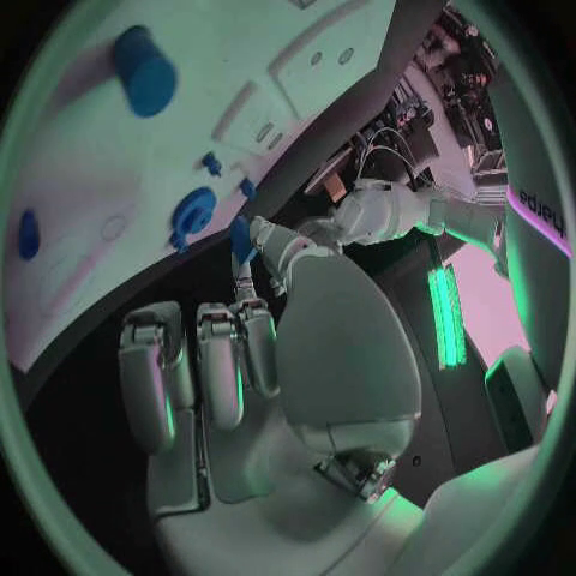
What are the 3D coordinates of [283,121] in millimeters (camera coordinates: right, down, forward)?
(1, -164, 161)

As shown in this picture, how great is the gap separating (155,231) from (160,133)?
0.344 feet

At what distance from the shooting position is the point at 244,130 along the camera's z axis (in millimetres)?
127

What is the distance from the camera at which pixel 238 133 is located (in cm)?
12.6

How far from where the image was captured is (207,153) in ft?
0.409

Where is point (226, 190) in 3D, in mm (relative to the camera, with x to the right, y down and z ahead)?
(-85, -117, 217)

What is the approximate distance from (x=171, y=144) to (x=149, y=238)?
10.1 centimetres

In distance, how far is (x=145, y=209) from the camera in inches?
4.33

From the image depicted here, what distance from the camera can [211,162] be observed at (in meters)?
0.130

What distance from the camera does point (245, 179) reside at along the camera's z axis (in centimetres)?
23.0

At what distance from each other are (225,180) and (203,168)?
0.182 ft

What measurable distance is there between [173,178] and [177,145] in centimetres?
3.1

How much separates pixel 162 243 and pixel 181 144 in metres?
0.124

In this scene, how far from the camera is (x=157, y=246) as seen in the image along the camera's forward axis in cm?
17.3

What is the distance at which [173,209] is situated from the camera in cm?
14.9

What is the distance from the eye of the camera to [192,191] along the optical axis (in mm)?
154

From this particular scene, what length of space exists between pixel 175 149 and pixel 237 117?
0.056m

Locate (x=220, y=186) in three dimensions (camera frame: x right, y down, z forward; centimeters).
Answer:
(-8.6, -11.1, 19.5)
